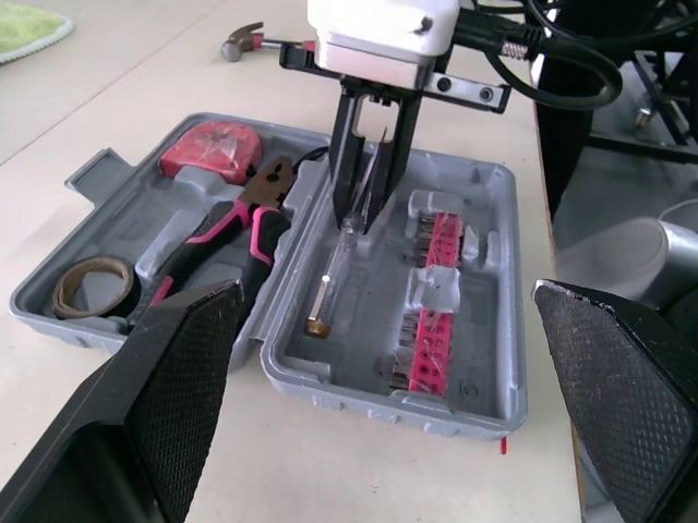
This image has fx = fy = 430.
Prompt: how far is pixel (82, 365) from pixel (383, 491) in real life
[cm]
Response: 15.1 centimeters

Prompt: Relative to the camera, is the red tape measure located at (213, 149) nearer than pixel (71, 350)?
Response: No.

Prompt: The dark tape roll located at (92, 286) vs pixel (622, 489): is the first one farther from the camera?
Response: Yes.

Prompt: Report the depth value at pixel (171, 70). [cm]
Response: Pixel (171, 70) sits about 41.9 centimeters away.

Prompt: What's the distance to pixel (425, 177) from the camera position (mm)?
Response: Maybe 309 millimeters.

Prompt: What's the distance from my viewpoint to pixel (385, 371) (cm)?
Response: Its depth is about 21.0 centimeters.

